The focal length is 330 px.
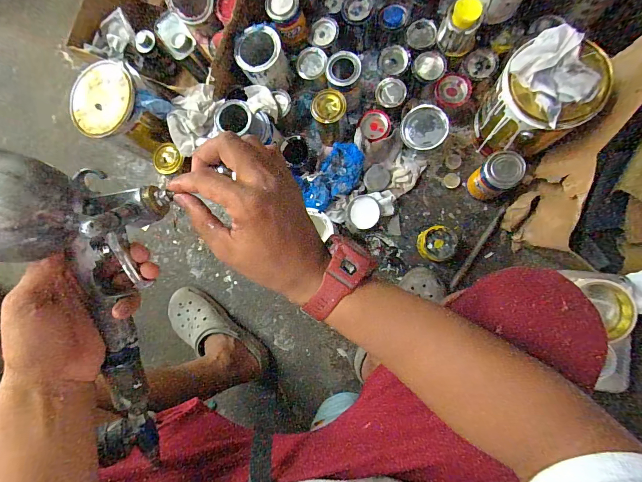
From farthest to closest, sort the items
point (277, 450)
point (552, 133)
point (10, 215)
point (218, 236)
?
point (552, 133) > point (277, 450) > point (218, 236) > point (10, 215)

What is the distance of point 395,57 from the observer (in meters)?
0.72

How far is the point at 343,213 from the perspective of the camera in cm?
78.2

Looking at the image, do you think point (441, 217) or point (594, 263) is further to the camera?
point (441, 217)

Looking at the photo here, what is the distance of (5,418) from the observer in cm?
26.4

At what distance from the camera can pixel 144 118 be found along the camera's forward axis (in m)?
0.68

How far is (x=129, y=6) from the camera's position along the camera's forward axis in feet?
2.77

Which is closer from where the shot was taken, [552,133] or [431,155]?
[552,133]

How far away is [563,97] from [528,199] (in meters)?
0.20

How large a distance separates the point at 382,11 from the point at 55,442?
874 millimetres

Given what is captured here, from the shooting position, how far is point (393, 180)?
2.481 feet

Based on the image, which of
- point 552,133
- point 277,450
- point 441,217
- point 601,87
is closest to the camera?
point 277,450

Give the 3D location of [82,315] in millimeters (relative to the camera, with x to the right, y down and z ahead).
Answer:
(-220, 69, 301)

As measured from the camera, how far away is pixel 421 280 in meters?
0.71

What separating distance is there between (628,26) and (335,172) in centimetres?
59.4

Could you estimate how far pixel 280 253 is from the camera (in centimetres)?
26.7

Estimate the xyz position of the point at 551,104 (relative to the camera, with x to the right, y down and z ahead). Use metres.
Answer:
(0.371, -0.219, 0.523)

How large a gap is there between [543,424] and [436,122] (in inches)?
22.67

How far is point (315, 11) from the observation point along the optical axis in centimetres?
75.9

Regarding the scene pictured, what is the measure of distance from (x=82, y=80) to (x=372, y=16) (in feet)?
2.06

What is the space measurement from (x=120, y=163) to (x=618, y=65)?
3.726ft

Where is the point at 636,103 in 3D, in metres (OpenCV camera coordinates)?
(0.500, -0.219, 0.516)

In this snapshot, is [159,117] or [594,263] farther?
[159,117]
